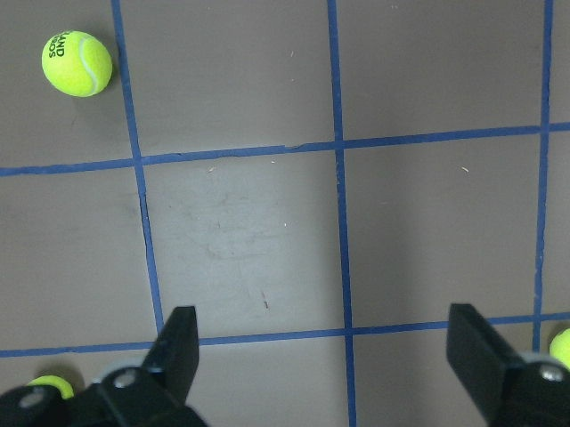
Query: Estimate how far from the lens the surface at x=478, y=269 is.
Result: 51.8 centimetres.
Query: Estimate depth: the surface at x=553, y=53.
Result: 47.0 centimetres.
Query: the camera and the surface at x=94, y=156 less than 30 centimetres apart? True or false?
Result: False.
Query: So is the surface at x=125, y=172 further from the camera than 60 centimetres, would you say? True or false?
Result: False.
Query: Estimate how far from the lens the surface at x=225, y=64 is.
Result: 47.4 centimetres.
